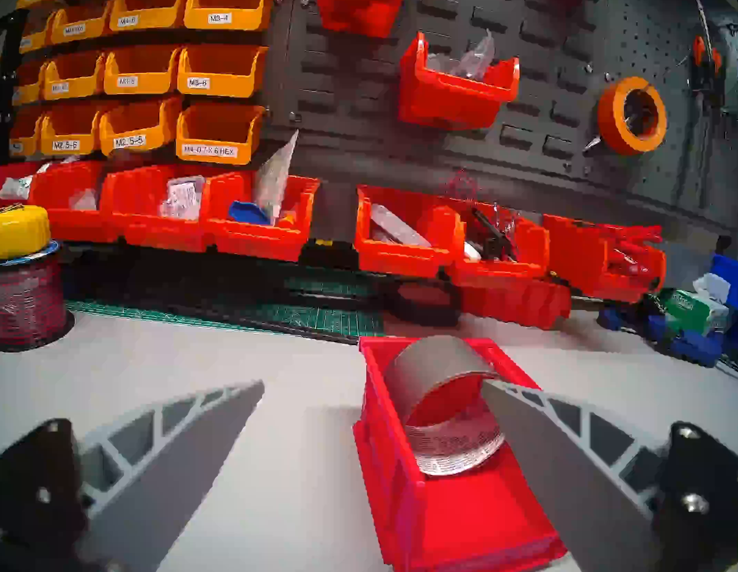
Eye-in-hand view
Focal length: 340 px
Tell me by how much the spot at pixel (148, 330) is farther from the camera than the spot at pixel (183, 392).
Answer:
about 7.5 centimetres
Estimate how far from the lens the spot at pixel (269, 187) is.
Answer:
about 37.3 centimetres
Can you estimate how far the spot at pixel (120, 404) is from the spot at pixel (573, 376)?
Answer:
about 45.1 centimetres
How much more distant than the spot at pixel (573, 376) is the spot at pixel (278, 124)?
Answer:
about 8.3 centimetres
